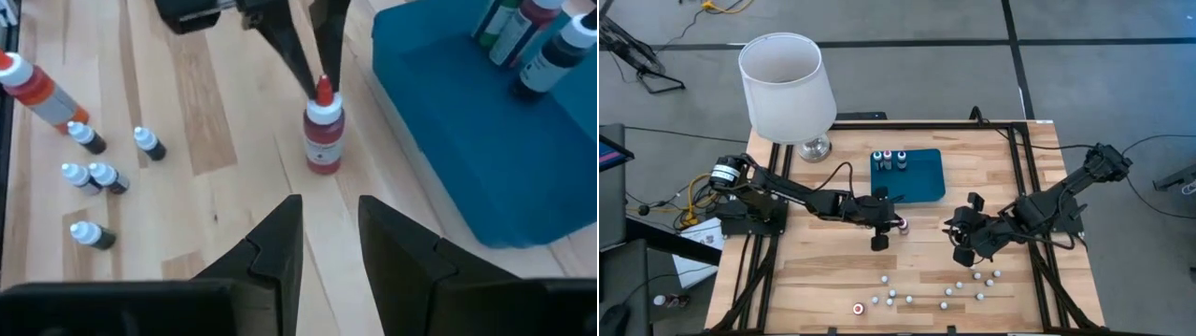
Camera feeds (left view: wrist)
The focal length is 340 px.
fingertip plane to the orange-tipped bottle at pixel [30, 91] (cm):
21.0
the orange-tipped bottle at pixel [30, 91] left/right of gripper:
left
